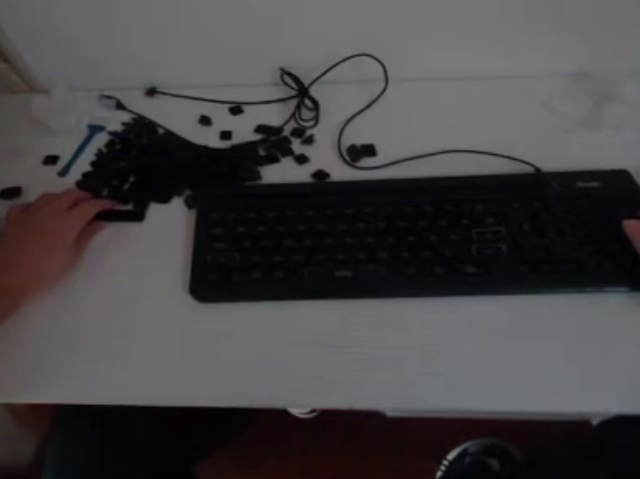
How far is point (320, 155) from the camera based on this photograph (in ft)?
1.818

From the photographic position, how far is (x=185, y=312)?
0.478m

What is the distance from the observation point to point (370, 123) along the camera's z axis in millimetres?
570

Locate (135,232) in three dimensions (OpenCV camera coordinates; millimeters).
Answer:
(-180, -9, 507)

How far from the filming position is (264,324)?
1.569ft

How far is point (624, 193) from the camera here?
52.2 cm

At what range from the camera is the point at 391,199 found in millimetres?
531

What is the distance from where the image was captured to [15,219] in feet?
1.518

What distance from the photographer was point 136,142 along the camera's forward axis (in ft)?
1.858

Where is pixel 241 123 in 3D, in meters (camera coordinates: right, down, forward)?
(-0.092, -0.175, 0.577)

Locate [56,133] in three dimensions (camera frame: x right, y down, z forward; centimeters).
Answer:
(-31.1, -15.7, 56.2)

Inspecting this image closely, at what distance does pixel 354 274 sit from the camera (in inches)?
19.55
